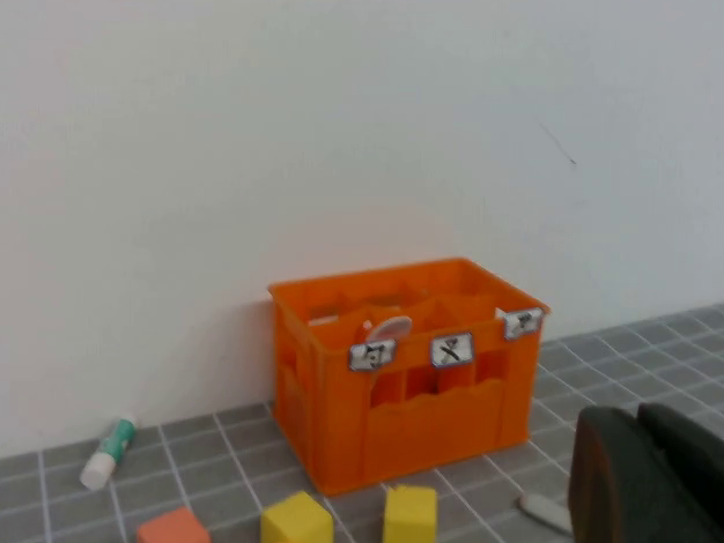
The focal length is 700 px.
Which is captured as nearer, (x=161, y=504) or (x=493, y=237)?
(x=161, y=504)

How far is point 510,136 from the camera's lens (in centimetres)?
69.5

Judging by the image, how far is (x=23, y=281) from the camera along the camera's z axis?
57.1cm

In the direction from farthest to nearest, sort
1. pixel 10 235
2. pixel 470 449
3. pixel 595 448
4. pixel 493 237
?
pixel 493 237 > pixel 470 449 > pixel 10 235 > pixel 595 448

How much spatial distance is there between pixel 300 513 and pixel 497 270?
363mm

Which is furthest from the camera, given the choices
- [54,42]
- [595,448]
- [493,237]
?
[493,237]

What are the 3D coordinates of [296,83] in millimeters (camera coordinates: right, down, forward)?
(-56, -160, 598)

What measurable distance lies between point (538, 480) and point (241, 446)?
0.257m

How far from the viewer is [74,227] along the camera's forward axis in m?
0.571

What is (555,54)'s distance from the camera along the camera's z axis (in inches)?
26.85

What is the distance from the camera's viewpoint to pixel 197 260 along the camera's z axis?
2.029 feet

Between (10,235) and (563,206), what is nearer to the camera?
(10,235)

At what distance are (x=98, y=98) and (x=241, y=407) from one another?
0.313 metres

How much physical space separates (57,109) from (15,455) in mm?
306

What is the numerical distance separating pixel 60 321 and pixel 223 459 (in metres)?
0.182

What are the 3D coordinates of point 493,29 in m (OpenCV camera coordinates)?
(0.120, -0.223, 0.648)

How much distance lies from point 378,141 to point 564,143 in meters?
0.208

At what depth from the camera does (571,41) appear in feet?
2.243

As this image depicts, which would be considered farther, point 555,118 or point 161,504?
point 555,118

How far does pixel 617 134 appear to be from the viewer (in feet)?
2.435

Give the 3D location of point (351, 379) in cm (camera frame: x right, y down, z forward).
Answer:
(-0.8, 8.0, 51.6)

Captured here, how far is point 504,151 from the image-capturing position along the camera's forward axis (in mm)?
698

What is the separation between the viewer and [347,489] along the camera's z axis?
1.838 ft
